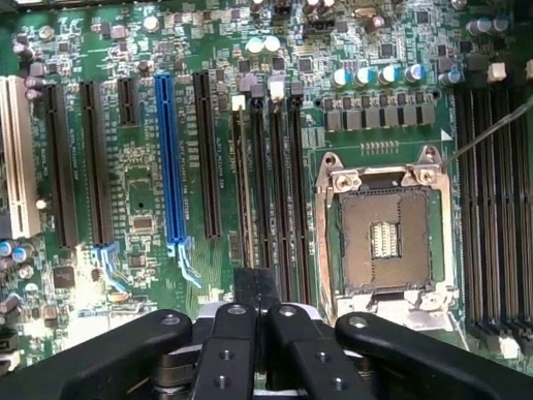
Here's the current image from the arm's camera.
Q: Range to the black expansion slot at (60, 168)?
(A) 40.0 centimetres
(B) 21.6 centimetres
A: B
